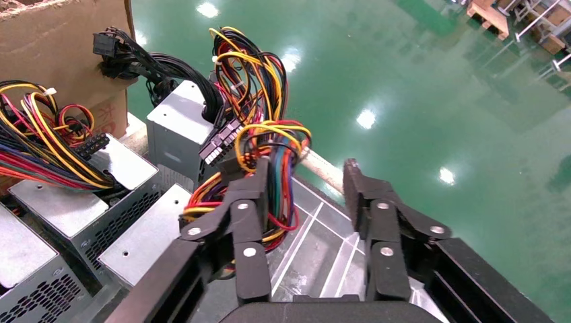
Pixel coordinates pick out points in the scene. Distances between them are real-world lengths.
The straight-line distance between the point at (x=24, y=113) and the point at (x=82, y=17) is 0.138m.
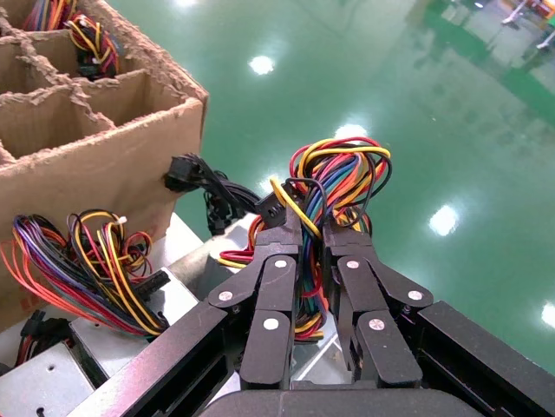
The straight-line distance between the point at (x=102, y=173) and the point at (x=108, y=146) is 0.032m.
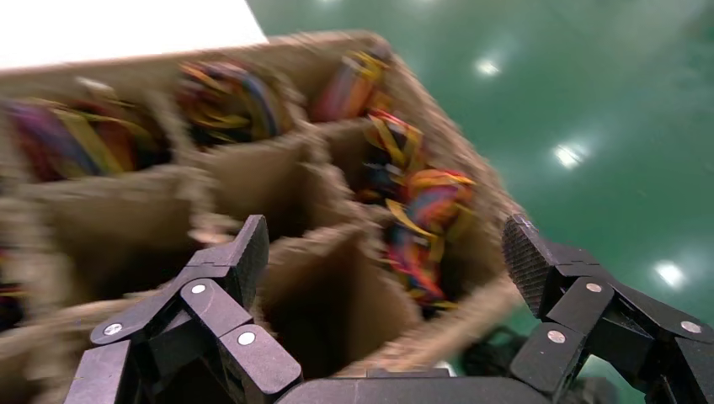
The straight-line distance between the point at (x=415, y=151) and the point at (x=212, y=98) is 0.168m.
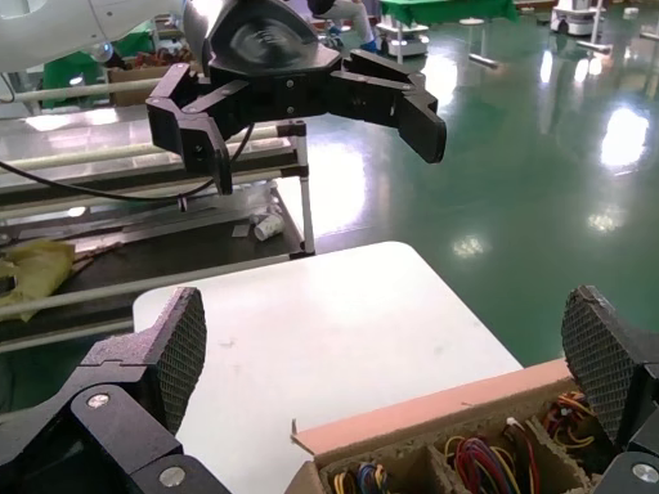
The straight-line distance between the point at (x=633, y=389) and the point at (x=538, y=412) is 0.395m.
